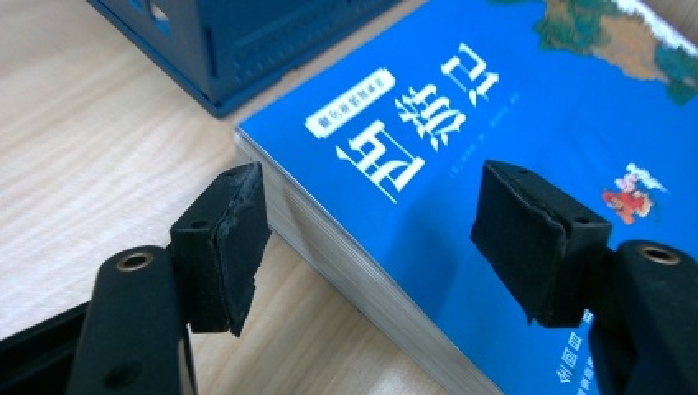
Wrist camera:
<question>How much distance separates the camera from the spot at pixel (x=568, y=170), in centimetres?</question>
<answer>15.1 cm</answer>
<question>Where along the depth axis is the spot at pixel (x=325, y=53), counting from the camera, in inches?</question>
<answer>7.7 in</answer>
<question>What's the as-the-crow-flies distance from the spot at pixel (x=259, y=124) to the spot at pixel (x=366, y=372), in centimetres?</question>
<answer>9.6 cm</answer>
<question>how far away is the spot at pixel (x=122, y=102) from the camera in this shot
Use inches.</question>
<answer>6.1 in</answer>
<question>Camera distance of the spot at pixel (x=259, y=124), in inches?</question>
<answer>4.5 in</answer>
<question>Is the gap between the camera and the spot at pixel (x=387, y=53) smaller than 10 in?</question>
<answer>yes</answer>
